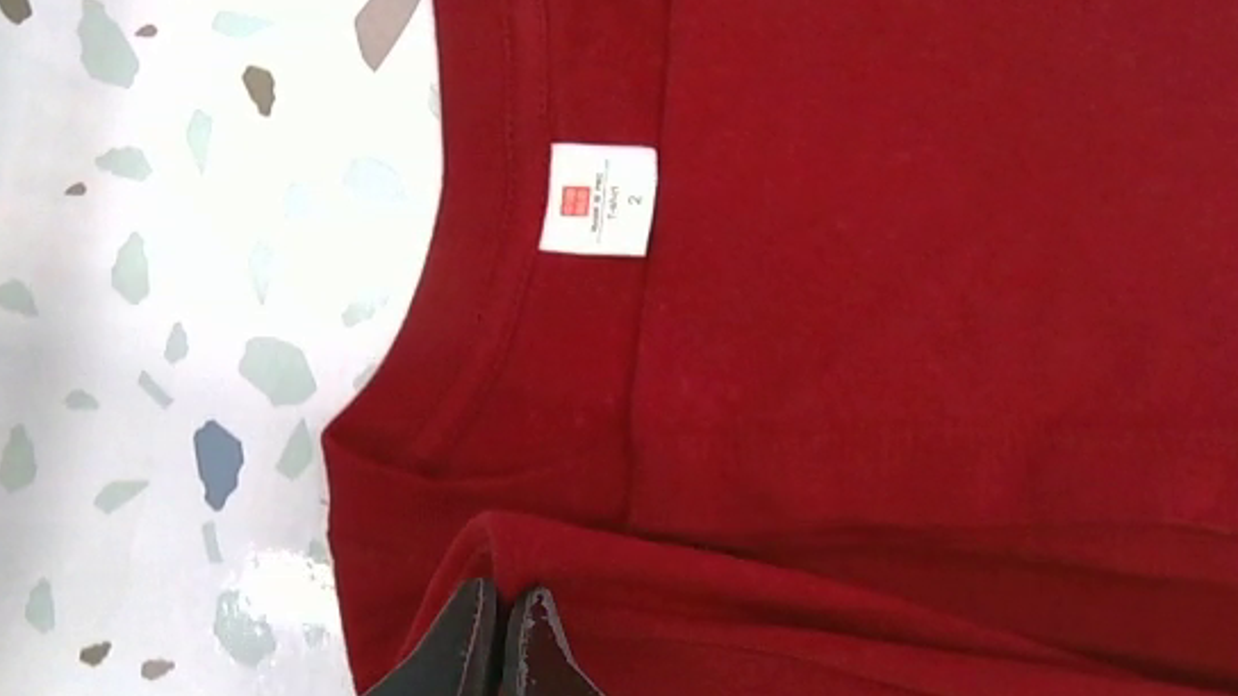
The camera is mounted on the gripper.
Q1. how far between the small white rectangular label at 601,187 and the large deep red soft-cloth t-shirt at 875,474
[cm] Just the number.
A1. 9.2

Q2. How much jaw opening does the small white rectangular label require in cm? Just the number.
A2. 2.4

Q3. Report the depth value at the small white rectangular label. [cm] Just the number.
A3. 20.6

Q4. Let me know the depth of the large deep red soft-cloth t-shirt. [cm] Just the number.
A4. 20.5

